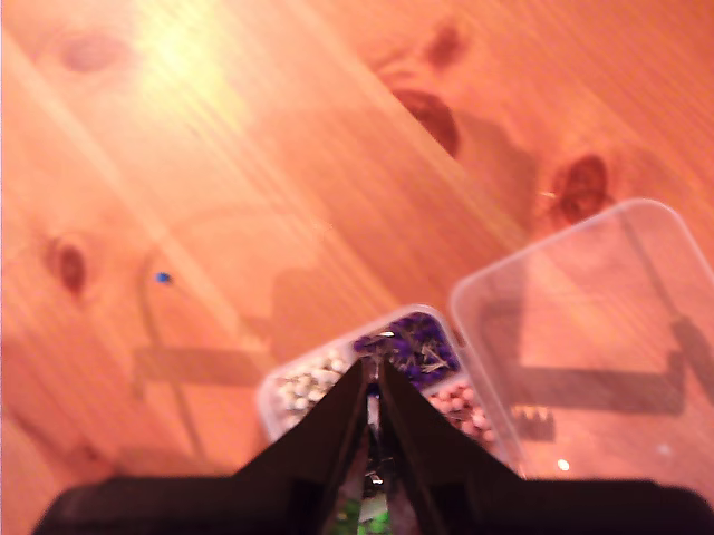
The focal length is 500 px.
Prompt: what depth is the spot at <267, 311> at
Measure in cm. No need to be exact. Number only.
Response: 18

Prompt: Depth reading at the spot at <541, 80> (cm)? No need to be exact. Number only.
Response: 17

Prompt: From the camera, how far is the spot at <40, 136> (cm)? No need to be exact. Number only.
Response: 20

